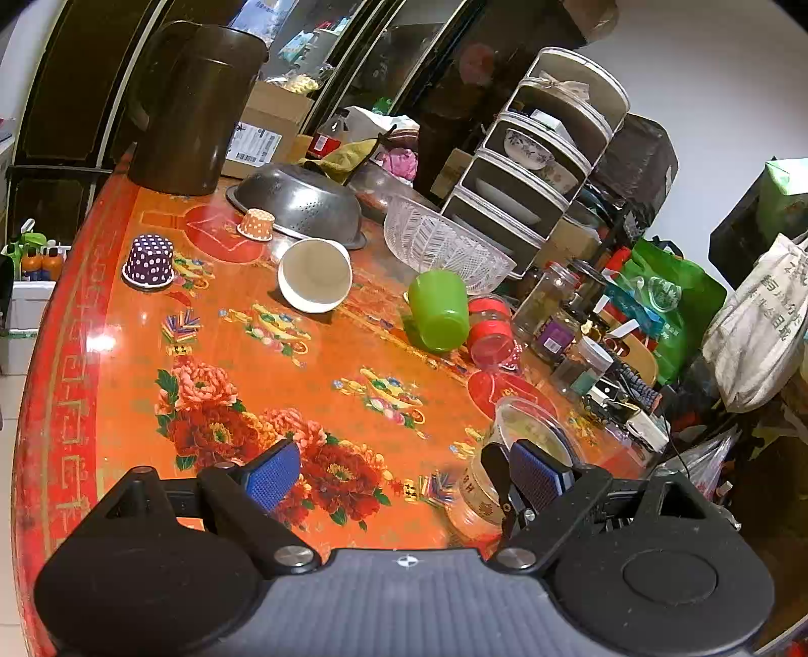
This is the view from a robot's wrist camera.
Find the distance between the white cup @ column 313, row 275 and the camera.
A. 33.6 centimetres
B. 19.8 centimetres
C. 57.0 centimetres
A. 33.6 centimetres
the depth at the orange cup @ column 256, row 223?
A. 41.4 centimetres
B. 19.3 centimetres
A. 41.4 centimetres
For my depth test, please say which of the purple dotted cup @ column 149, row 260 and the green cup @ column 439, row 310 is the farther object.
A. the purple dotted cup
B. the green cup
B. the green cup
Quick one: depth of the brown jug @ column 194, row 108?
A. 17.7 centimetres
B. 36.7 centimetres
B. 36.7 centimetres
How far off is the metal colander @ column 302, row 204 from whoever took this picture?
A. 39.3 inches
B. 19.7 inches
B. 19.7 inches
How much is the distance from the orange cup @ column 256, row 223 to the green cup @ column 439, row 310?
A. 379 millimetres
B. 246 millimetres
B. 246 millimetres
